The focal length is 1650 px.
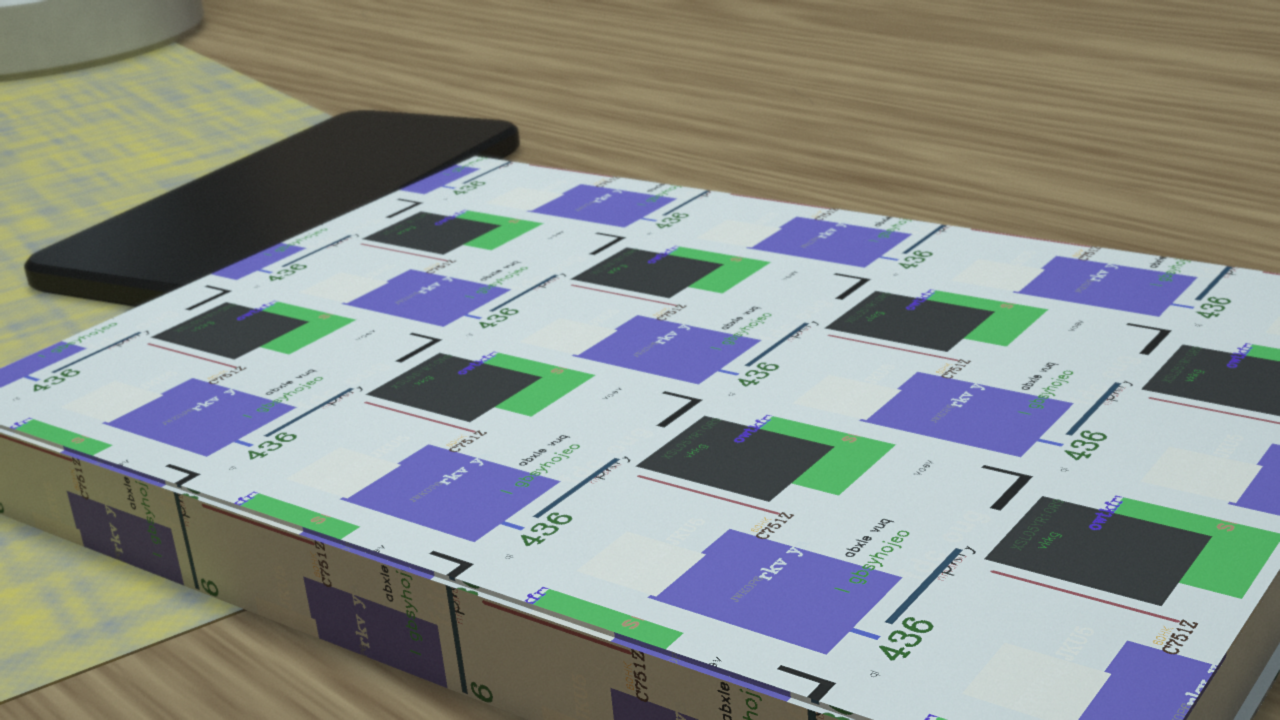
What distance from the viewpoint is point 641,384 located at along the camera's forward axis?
0.31 meters

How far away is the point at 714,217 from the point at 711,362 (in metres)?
0.08

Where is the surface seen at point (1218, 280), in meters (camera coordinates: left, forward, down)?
(-0.117, 0.334, -0.016)

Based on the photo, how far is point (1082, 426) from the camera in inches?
11.11

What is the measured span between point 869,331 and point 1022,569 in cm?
9.1

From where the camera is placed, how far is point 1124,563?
24.2 centimetres

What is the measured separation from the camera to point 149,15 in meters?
0.70

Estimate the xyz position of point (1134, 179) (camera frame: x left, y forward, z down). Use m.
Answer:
(-0.137, 0.459, -0.050)

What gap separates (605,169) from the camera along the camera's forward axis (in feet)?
1.67

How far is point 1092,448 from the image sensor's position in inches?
10.82

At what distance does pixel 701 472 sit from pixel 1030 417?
0.06 metres

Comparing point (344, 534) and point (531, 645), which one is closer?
point (531, 645)

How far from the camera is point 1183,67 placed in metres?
0.56

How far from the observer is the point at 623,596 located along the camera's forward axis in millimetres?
246

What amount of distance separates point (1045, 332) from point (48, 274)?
0.875 ft

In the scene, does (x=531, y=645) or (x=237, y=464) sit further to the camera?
(x=237, y=464)

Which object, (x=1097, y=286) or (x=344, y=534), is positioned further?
(x=1097, y=286)
